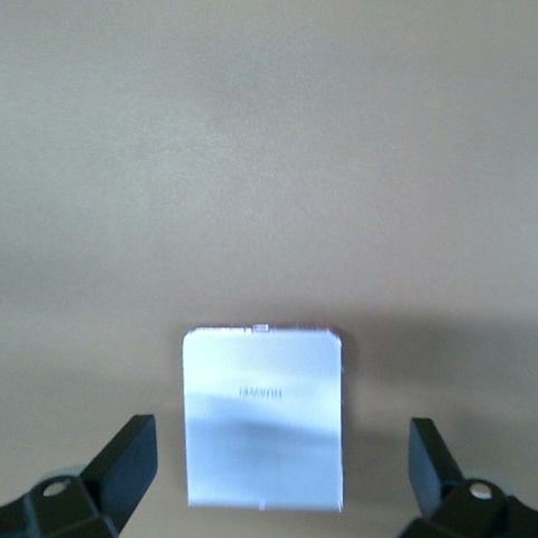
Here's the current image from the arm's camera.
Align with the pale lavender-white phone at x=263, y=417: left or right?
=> left
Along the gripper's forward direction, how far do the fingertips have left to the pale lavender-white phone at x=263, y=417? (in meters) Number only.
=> 0.033
